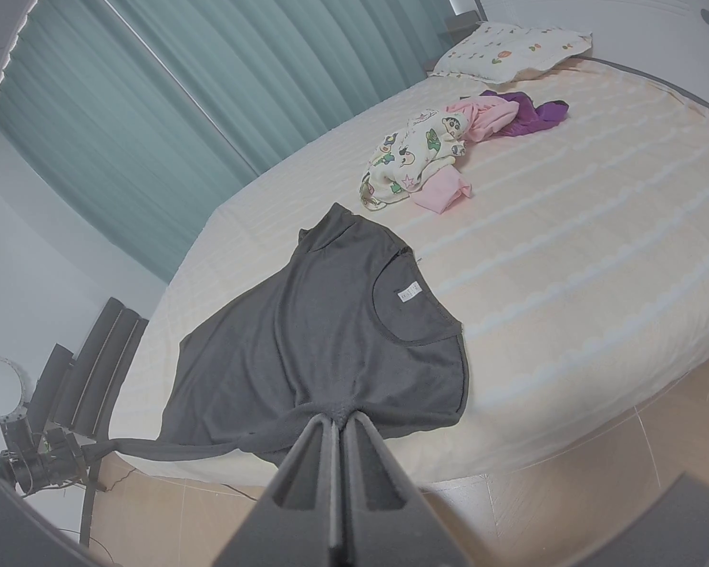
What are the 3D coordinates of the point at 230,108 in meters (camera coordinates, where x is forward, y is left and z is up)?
(1.264, 0.771, 1.127)

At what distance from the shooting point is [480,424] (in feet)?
0.700

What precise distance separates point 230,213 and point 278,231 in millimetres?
655

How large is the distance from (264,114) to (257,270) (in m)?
1.325

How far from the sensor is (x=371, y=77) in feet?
4.173

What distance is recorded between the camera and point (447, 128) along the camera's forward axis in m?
0.421

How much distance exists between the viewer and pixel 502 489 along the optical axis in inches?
16.29

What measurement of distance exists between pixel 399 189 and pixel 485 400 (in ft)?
1.265

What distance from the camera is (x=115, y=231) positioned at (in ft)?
5.573

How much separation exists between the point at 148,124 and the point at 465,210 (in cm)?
204.9

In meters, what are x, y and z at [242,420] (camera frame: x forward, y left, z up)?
(0.328, 0.170, -0.213)

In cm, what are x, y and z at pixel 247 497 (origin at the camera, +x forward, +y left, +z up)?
(63.9, 35.7, -74.8)

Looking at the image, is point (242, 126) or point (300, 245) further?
point (242, 126)

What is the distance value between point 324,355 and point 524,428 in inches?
10.21

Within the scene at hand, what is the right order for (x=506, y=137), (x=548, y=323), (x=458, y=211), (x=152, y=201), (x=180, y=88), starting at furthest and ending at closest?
(x=152, y=201) → (x=180, y=88) → (x=506, y=137) → (x=458, y=211) → (x=548, y=323)

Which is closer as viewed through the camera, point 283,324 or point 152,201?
point 283,324

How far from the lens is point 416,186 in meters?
0.439

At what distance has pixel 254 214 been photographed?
903 millimetres

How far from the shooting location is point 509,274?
284 millimetres

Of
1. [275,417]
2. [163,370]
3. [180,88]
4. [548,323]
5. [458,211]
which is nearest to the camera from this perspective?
[548,323]

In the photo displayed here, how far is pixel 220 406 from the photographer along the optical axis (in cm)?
36.4

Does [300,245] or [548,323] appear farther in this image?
[300,245]

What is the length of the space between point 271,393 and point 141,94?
2.037 metres
